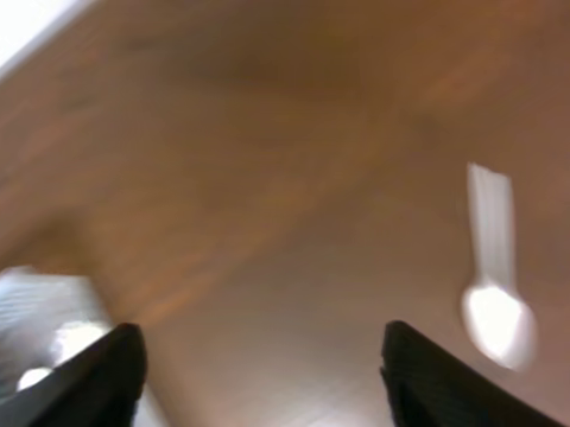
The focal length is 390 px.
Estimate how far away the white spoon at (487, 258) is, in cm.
34.3
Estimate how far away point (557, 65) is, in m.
0.350
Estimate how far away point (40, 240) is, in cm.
41.9
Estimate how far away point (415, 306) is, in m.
0.348
